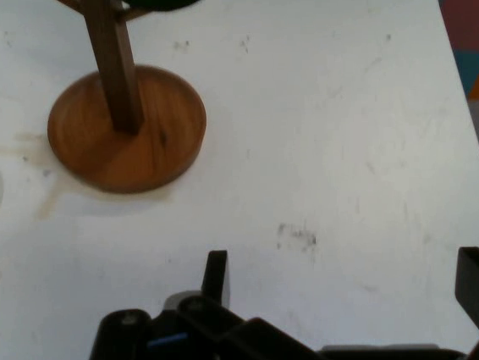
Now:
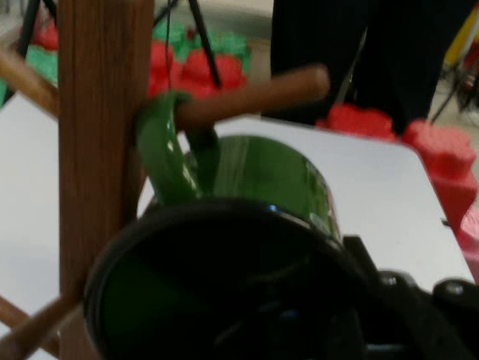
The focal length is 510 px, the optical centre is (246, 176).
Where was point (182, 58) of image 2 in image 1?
out of view
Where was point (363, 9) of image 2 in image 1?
out of view
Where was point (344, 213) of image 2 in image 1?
out of view
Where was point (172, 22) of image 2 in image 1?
out of view
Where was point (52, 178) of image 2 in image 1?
out of view
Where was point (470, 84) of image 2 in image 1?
out of view
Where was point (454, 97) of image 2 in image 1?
out of view
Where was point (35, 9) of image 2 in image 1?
out of view
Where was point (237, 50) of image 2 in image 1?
out of view
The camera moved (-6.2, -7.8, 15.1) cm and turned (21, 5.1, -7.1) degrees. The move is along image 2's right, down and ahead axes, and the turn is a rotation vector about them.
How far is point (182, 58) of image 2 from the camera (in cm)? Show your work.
Same point in image 1: out of view, so can't triangulate
Estimated depth ≈ 122.7 cm
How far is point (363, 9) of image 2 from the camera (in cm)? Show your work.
Same point in image 1: out of view, so can't triangulate
Estimated depth ≈ 91.4 cm
